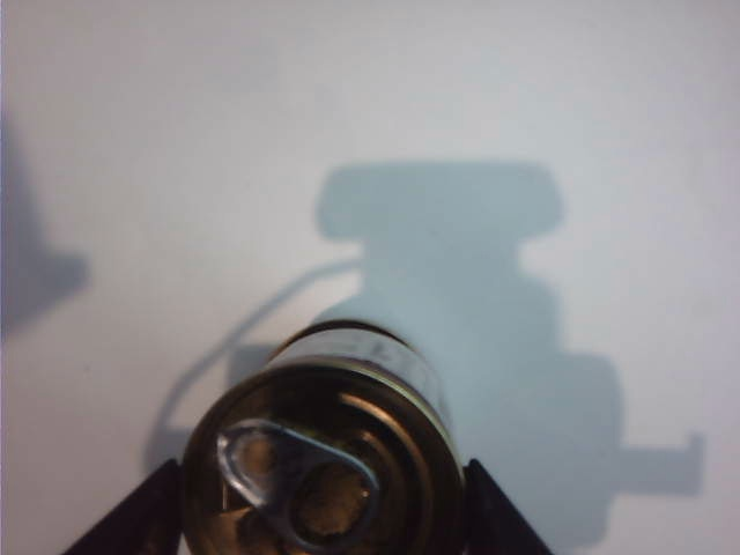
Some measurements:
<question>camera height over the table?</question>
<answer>Around 0.185 metres.</answer>
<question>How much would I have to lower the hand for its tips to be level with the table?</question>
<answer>Around 0.089 metres.</answer>
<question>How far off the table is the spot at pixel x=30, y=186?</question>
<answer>Around 0.000 metres.</answer>
